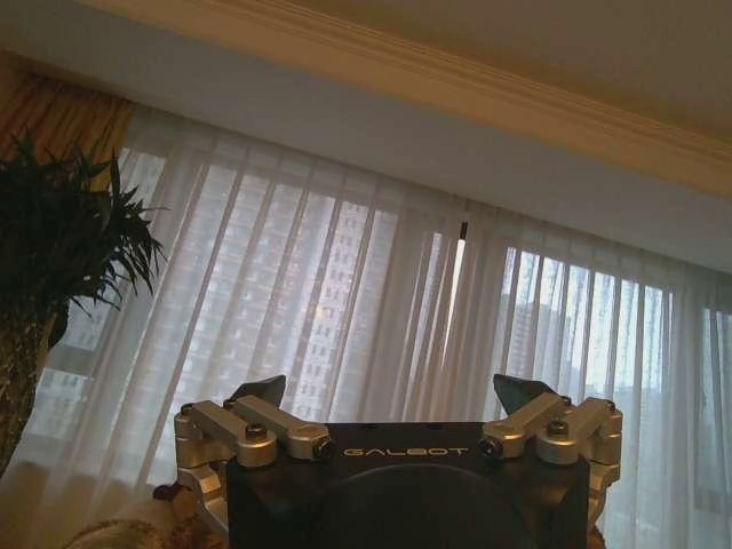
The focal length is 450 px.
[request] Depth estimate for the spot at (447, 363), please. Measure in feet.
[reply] 8.0
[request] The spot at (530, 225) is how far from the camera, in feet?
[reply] 8.9
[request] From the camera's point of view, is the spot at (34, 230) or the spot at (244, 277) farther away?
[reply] spot at (244, 277)
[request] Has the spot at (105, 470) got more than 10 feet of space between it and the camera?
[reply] No.
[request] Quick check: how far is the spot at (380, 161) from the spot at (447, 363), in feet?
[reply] 3.7
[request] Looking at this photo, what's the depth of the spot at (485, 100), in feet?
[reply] 5.8
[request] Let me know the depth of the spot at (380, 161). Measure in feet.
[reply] 7.5
